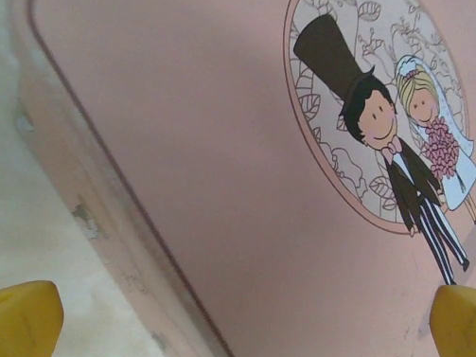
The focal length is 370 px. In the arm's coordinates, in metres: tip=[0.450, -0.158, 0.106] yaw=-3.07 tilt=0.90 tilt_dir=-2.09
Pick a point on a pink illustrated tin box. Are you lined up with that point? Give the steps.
Pink illustrated tin box: at (211, 154)
Spot straight below the gripper: (235, 301)
Gap right in the image: about -0.009 m
Gap up in the image: about 0.038 m
Image right, in the arm's axes = (cos(yaw), sin(yaw)) = (cos(-3.07), sin(-3.07)) = (-0.997, -0.072)
Image up, in the arm's axes = (-sin(yaw), cos(yaw)) = (0.072, -0.997)
Move = gap right * image right + gap up * image up = -0.009 * (-0.997, -0.072) + 0.038 * (0.072, -0.997) = (0.012, -0.037) m
Target = tip + move = (0.450, -0.158) + (0.012, -0.037) = (0.462, -0.195) m
Distance to move = sqrt(0.012^2 + (-0.037)^2) = 0.039 m
Lined up (within 0.02 m)? 0.039 >= 0.02, so no
